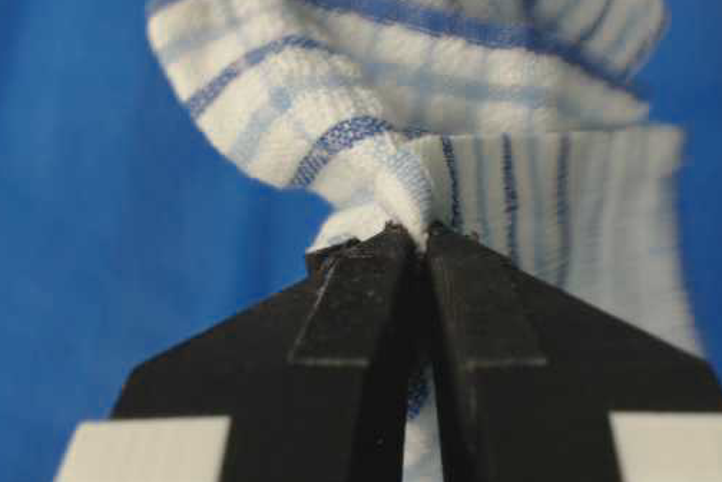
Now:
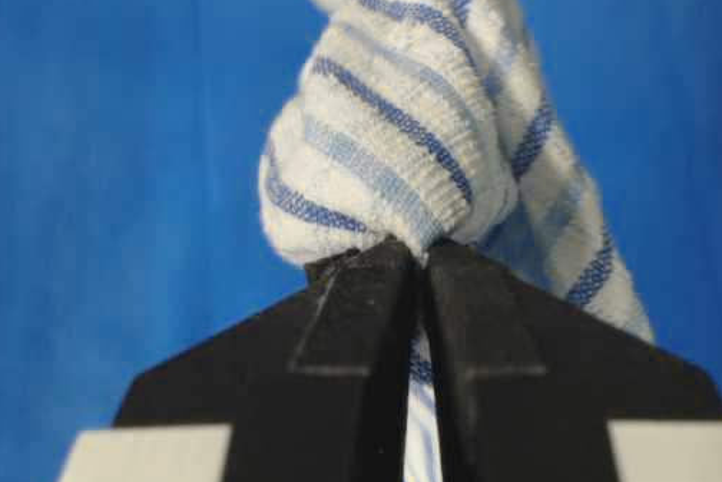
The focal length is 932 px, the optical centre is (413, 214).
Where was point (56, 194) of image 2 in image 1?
[123, 129]
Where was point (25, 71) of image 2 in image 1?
[103, 8]
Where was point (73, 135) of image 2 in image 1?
[146, 72]
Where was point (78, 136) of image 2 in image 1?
[150, 73]
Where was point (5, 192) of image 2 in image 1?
[71, 126]
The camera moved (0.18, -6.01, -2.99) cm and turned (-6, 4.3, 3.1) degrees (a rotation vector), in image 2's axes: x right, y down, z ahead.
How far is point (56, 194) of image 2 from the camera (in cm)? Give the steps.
In image 1: (123, 129)
Lens distortion: small
Without the rotation = (123, 129) rotated by (6, -4.3, -3.1) degrees = (32, 44)
Disparity in y = 44 - 194 = -150 px
Pixels from centre = 44 - 214 = -170 px
Depth = (focal length * move down - pixels from centre * move ahead) / disparity = (932 * (-6.01) - (-170) * (-2.99)) / (-150) = (-5601.32 - 508.3) / (-150) = -6109.62 / (-150) = 40.7 cm
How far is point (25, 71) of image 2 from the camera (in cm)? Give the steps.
In image 1: (103, 8)
Lens distortion: small
Without the rotation = (103, 8) rotated by (6, -4.3, -3.1) degrees = (-1, -85)
Disparity in y = -85 - 71 = -156 px
Pixels from centre = -85 - 214 = -299 px
Depth = (focal length * move down - pixels from centre * move ahead) / disparity = (932 * (-6.01) - (-299) * (-2.99)) / (-156) = (-5601.32 - 894.01) / (-156) = -6495.33 / (-156) = 41.6 cm
